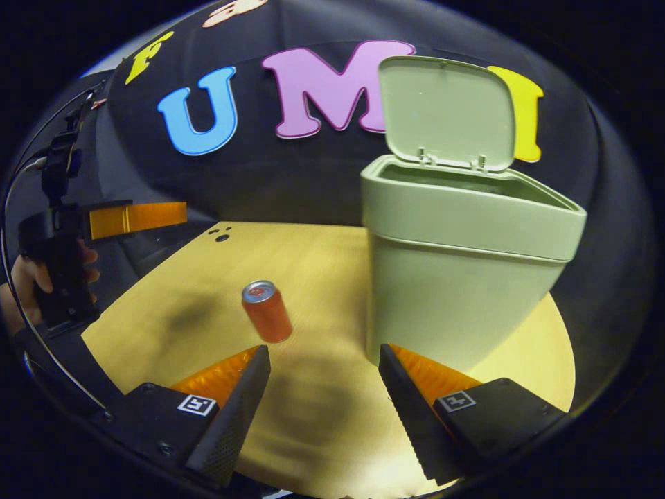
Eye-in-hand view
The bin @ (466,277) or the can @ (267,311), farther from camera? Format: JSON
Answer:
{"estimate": "can"}
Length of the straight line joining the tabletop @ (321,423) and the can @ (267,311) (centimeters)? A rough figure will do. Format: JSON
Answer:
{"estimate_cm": 20}
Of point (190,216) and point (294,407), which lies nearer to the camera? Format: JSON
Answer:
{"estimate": "point (294,407)"}
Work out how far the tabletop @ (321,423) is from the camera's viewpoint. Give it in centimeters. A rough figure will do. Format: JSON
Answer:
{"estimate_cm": 21}
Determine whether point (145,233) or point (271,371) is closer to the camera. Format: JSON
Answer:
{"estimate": "point (271,371)"}
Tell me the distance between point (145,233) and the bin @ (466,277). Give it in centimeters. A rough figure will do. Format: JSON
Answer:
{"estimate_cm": 111}
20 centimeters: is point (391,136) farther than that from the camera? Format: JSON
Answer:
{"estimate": true}
